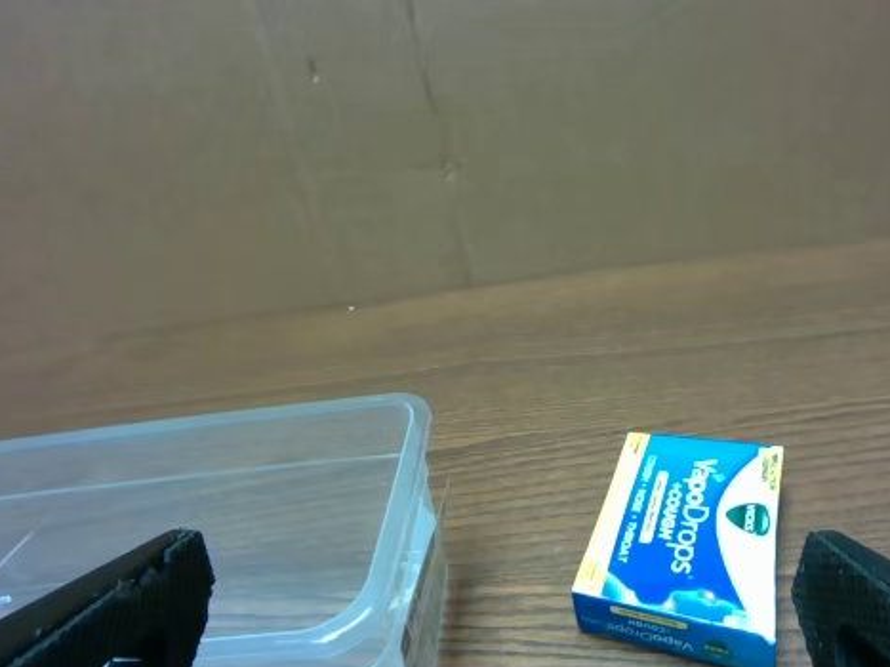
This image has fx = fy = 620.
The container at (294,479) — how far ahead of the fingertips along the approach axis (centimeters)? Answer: ~19.2 centimeters.
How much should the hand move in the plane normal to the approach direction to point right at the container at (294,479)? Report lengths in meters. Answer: Left 0.106 meters, down 0.130 meters.
